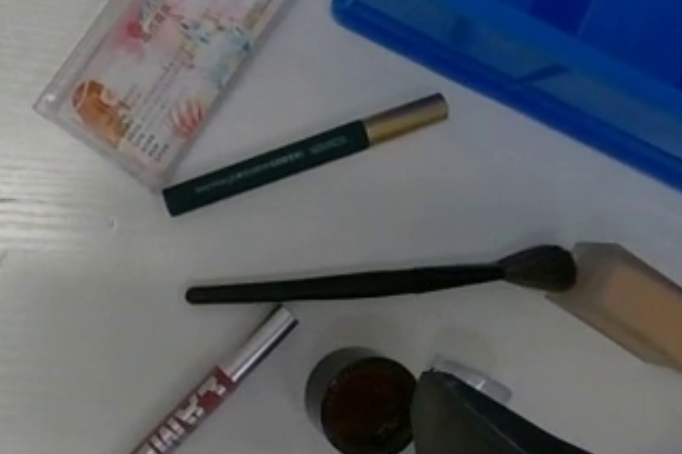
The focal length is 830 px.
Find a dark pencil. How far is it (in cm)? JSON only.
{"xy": [349, 140], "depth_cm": 36.0}
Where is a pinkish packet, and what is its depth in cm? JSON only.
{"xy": [138, 91], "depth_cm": 34.5}
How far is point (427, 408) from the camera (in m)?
0.14
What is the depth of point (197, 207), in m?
0.36
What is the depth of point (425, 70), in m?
0.37
